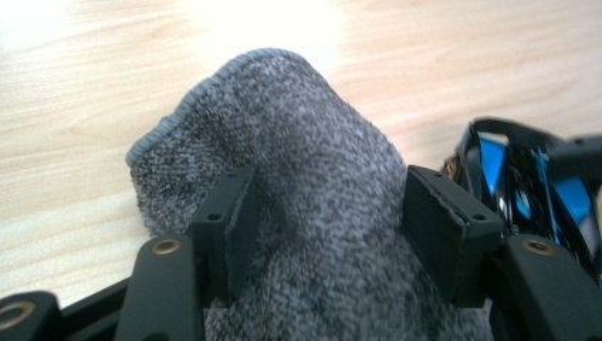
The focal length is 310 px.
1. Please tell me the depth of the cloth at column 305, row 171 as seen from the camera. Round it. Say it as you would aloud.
Four inches.
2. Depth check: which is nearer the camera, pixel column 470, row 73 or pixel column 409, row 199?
Pixel column 409, row 199.
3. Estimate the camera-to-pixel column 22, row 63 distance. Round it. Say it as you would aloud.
Seven inches.
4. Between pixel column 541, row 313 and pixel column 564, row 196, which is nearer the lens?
Pixel column 541, row 313.
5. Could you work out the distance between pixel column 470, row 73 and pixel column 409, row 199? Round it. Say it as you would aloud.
Seven inches.
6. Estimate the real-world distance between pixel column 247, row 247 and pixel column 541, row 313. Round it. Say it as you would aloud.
Three inches.
